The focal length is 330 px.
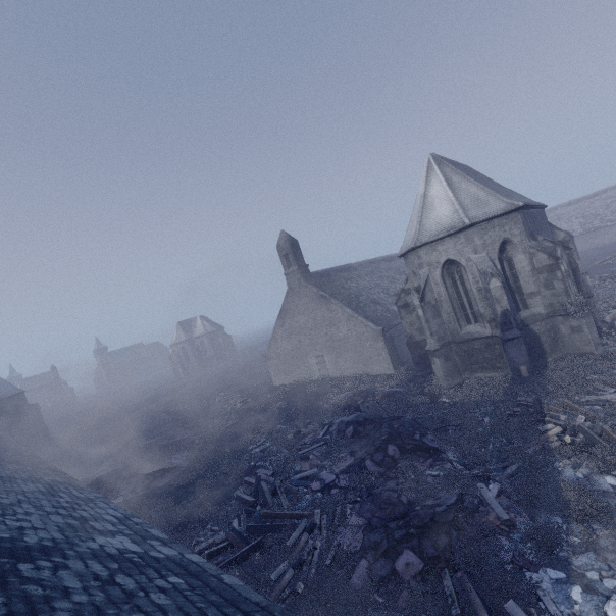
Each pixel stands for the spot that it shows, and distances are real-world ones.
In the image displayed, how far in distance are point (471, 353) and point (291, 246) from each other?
1646 centimetres

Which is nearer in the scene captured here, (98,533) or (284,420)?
(98,533)

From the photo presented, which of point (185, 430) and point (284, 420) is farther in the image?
point (185, 430)

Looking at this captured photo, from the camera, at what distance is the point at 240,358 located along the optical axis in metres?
71.2

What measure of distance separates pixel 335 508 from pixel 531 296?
13137mm

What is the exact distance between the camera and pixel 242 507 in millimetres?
12251

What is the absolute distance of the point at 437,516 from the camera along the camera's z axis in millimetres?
7941

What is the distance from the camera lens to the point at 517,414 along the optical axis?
11.7 m

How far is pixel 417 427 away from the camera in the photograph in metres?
13.0

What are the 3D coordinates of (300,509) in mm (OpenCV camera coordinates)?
(-259, 6776, 11117)

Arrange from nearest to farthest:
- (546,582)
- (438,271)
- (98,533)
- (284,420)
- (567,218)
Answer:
(98,533)
(546,582)
(438,271)
(284,420)
(567,218)

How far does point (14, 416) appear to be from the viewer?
3833cm

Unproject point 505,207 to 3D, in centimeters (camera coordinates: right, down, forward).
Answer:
(939, -478, 1539)

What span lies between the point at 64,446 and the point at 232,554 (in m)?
39.4

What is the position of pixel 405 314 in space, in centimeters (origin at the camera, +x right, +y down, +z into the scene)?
(592, 40, 1982)

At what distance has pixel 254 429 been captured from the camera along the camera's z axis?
21079 mm

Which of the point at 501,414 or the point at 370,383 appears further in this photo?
the point at 370,383

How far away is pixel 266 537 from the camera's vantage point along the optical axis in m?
9.56

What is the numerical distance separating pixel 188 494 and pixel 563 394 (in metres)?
16.2

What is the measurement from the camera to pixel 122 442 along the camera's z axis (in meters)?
30.2

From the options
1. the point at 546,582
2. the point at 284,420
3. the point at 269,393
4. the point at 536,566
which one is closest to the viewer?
the point at 546,582

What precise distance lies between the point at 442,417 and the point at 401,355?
11.5 m

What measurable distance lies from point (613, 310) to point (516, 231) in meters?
9.70
